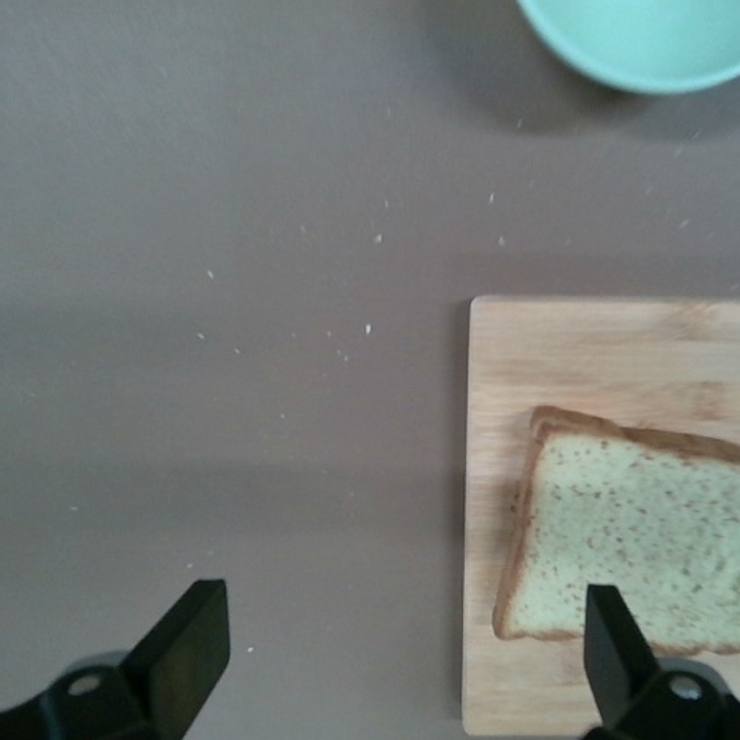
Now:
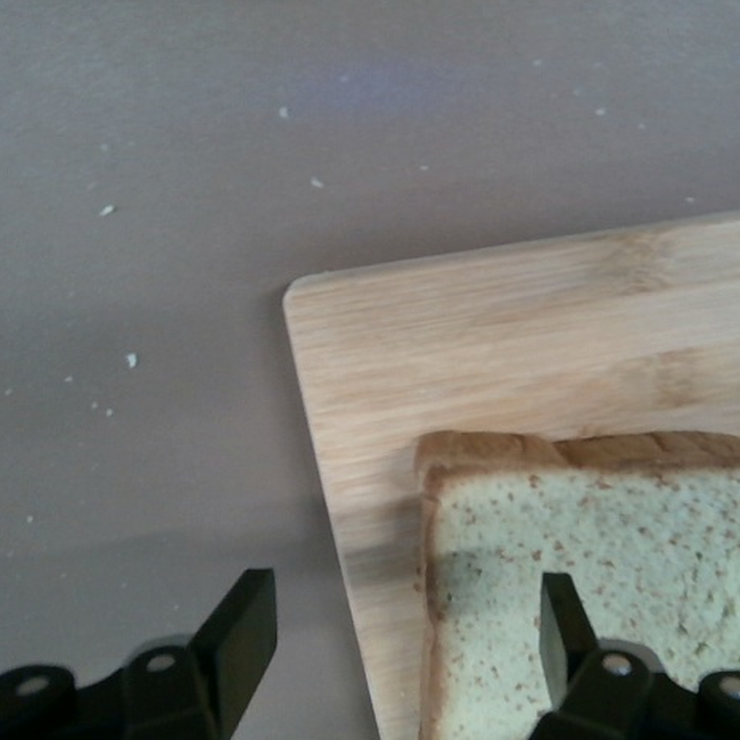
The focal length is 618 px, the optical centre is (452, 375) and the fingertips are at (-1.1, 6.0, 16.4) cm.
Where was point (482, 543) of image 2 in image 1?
[564, 479]
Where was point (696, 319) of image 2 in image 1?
[726, 363]
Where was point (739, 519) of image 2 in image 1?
[735, 499]
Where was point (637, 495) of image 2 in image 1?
[668, 468]
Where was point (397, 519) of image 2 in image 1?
[510, 458]
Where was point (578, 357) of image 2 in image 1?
[645, 374]
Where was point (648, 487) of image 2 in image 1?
[676, 464]
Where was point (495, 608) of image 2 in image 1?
[564, 526]
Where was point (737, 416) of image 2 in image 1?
out of view
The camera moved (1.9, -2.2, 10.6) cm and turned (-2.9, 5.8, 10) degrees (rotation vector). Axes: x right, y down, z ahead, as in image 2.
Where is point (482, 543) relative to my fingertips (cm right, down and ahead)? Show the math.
In image 1: (564, 479)
Lens distortion: small
Corrected for the turn = (564, 479) rotated by (2.9, -5.8, -10) degrees = (513, 431)
Shift in y = 431 - 543 = -112 px
Pixels from centre = 431 - 375 = 56 px
Depth = (focal length * move down - pixels from centre * move ahead) / shift = (618 * (-2.2) - 56 * 10.6) / (-112) = (-1359.6 - 593.6) / (-112) = -1953.2 / (-112) = 17.4 cm
Right of the camera = (x - centre x) * depth / focal length = (482 - 452) * 17.4 / 618 = 0.8 cm
Down from the camera = (y - centre y) * depth / focal length = (543 - 375) * 17.4 / 618 = 4.7 cm
Offset = (right, down, depth) - fingertips = (0.8, 4.7, 17.4) - (-1.1, 6.0, 16.4) = (1.9, -1.3, 1.0) cm
Between the fingers? maybe
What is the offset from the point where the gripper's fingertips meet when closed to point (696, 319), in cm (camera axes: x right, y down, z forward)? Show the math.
In image 1: (726, 363)
Lens distortion: small
Corrected for the turn = (726, 363) rotated by (2.9, -5.8, -10) degrees = (647, 292)
Shift in x = 647 - 696 = -49 px
Pixels from centre = 647 - 452 = 195 px
Depth = (focal length * move right - pixels from centre * move ahead) / shift = (618 * 1.9 - 195 * 10.6) / (-49) = (1174.2 - 2067) / (-49) = -892.8 / (-49) = 18.2 cm
Right of the camera = (x - centre x) * depth / focal length = (696 - 452) * 18.2 / 618 = 7.2 cm
Down from the camera = (y - centre y) * depth / focal length = (319 - 375) * 18.2 / 618 = -1.6 cm
Offset = (right, down, depth) - fingertips = (7.2, -1.6, 18.2) - (-1.1, 6.0, 16.4) = (8.3, -7.6, 1.8) cm
Between the fingers? no
